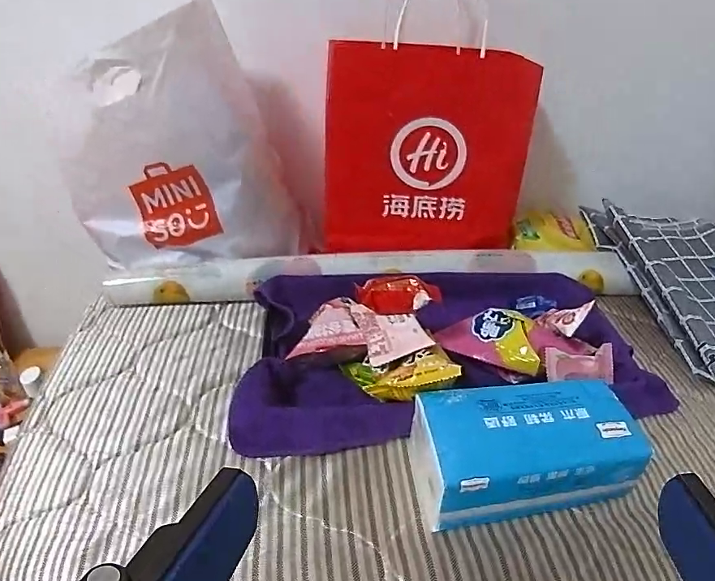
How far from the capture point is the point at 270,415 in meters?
0.35

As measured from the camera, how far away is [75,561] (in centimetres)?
27.0

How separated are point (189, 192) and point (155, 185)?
40 millimetres

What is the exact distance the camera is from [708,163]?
2.156 ft

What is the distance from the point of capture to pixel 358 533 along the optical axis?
0.30 meters

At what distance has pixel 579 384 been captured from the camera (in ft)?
1.14

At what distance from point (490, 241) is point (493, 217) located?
31mm

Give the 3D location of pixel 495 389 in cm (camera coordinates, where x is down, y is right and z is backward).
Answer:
(7.1, 9.8, -34.3)

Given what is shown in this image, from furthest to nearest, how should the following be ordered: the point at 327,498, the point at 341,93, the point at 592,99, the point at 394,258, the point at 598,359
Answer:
the point at 592,99 > the point at 394,258 > the point at 341,93 > the point at 598,359 > the point at 327,498

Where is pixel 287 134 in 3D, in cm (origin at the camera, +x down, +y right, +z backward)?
(-20.0, -9.5, -62.2)

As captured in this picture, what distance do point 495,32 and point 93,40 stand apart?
51.9 centimetres

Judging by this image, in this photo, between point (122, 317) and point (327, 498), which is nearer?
point (327, 498)

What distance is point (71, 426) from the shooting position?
383 mm

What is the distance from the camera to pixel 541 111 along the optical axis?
0.62m

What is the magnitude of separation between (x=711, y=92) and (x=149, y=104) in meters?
0.77

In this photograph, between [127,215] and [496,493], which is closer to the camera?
[496,493]

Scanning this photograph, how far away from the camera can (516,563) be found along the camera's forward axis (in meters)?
0.28

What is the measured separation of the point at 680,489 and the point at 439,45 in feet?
1.97

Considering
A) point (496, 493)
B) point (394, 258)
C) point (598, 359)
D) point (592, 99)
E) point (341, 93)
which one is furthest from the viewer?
point (592, 99)

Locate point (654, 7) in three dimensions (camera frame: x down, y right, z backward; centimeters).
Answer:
(-41.3, 38.6, -52.7)

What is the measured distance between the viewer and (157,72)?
0.41m

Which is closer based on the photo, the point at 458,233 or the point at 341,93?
the point at 341,93

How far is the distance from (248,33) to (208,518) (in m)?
0.59
